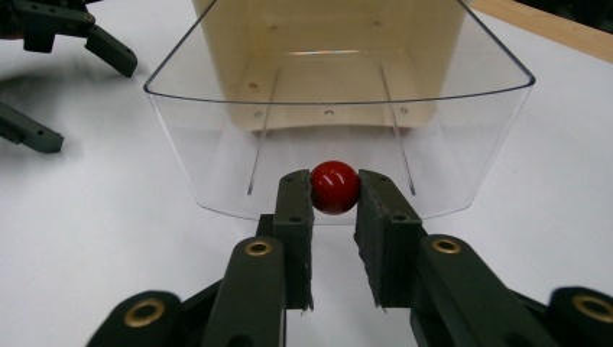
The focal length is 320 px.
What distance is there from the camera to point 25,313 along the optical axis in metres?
0.149

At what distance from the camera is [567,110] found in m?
0.221

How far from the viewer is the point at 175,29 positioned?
13.02 inches

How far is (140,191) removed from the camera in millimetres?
193

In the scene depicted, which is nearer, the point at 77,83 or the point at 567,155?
the point at 567,155

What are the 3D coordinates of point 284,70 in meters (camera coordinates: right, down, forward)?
(-0.019, -0.090, 0.274)

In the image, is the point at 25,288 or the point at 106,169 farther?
the point at 106,169

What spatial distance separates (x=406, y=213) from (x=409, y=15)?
0.246 meters

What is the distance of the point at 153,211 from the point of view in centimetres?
18.3

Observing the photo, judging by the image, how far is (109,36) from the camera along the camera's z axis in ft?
0.842

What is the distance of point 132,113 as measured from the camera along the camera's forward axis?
0.243 meters

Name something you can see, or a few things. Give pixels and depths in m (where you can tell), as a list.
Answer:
- clear drawer (217,158)
- cream box (326,28): 0.280 m

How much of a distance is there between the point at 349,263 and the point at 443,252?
9.5cm

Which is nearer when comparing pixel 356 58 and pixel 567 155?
pixel 567 155

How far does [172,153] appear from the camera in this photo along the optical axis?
0.213m

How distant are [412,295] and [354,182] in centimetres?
3.6

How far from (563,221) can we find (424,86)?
4.73 inches

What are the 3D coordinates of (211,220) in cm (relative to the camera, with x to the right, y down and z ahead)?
(-5.3, 2.7, 17.7)
